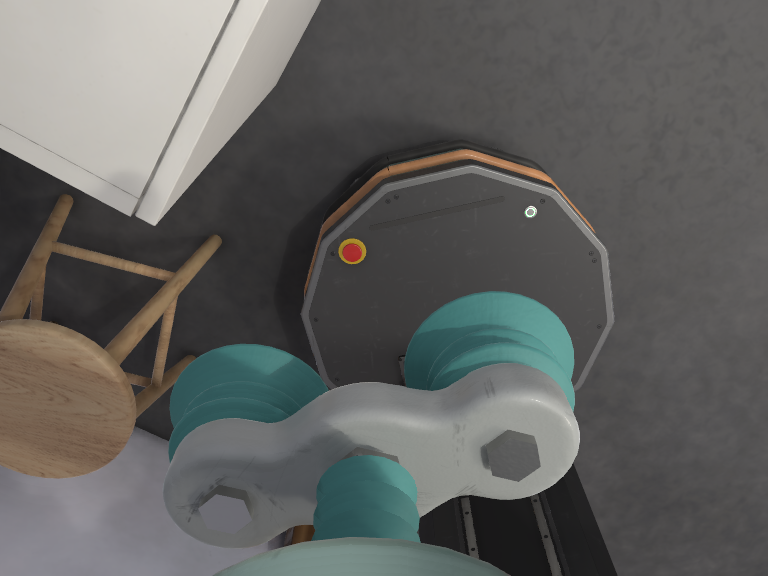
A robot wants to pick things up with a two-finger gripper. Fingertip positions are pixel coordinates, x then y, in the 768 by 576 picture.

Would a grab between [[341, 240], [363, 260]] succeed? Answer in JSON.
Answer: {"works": true}

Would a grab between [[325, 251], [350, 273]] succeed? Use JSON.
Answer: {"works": false, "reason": "misses"}

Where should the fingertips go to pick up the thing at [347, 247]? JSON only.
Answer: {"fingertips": [[335, 249], [368, 252]]}

